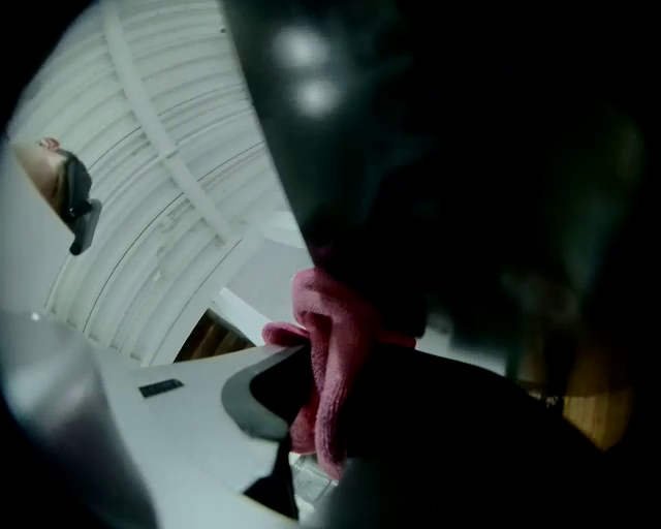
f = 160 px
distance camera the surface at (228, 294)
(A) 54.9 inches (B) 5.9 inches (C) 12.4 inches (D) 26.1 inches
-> A
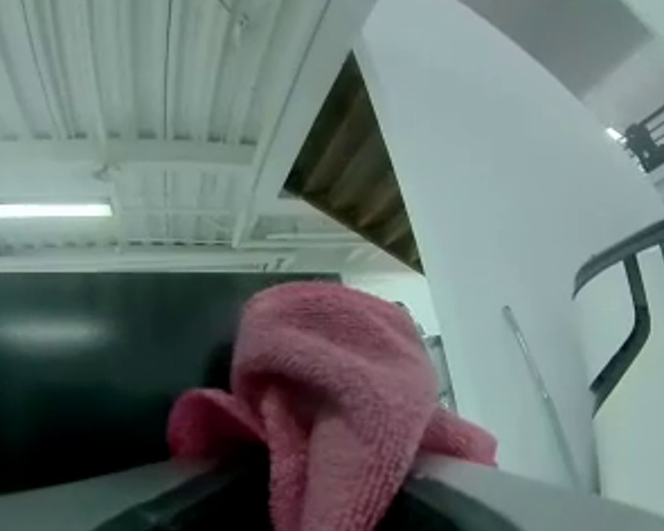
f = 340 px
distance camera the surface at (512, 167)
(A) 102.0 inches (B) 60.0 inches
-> B
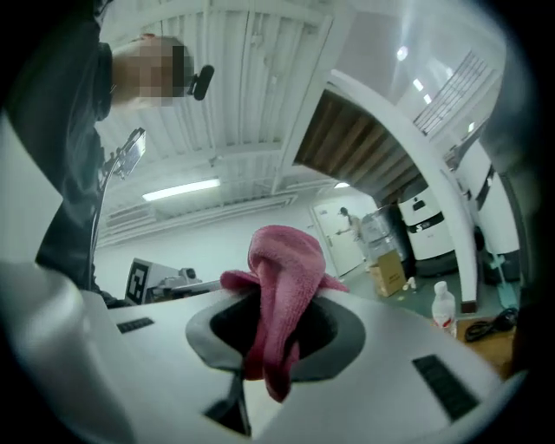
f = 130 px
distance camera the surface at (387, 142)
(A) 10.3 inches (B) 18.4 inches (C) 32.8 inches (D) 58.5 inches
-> D
